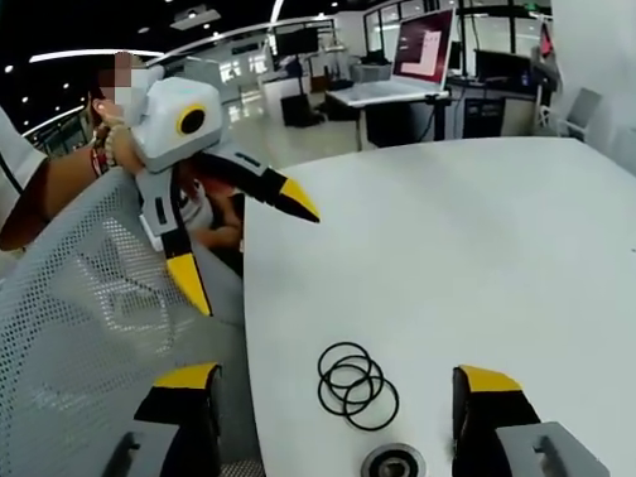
**Question:** Who's closer to the camera, the surface at [279, 203] or the surface at [456, 401]?
**Answer:** the surface at [456, 401]

**Question:** How far is it from the surface at [279, 203] over to the surface at [365, 59]?
**Answer:** ~5.552m

**Question:** how much behind the surface at [523, 348] is the surface at [410, 292]
**Answer:** ~0.079m

**Question:** When you look at this photo, can you tell me which of the two, the surface at [380, 390] or the surface at [557, 231], is positioned farther away from the camera that took it?
**Answer:** the surface at [557, 231]

**Question:** camera to the surface at [365, 59] distance pls
**Answer:** ~4.421m

**Question:** I need the actual distance from the surface at [456, 401] to the surface at [557, 231], not the on-screen one.
**Answer:** ~0.357m

